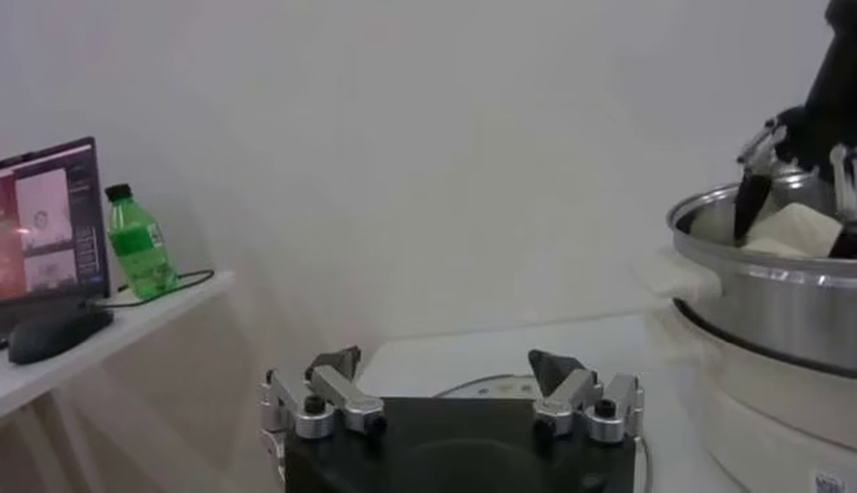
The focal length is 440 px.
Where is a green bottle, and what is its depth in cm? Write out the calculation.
Position in the image: (135, 235)
Edge pixels: (116, 185), (157, 295)
Span in pixels = sqrt((157 - 116)^2 + (295 - 185)^2) = 117 px
Physical span: about 16.4 cm
Depth = focal length * physical span / span in pixels = 440 * 16.4 / 117 = 61.7 cm
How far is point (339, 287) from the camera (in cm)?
80.9
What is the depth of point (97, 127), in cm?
83.0
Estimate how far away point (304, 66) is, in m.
0.703
